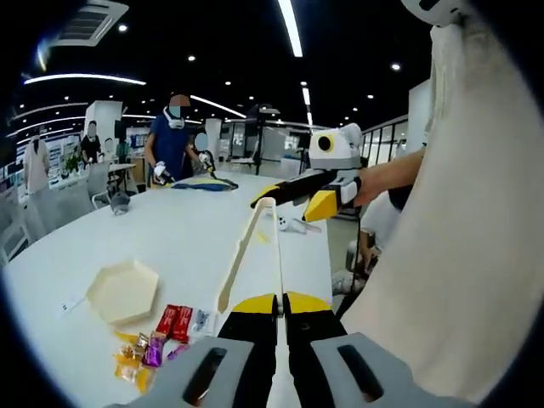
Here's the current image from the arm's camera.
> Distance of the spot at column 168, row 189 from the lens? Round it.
about 110 cm
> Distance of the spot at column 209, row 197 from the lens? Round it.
about 104 cm
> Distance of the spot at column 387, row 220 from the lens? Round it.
about 77 cm
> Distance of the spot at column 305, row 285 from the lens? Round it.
about 44 cm
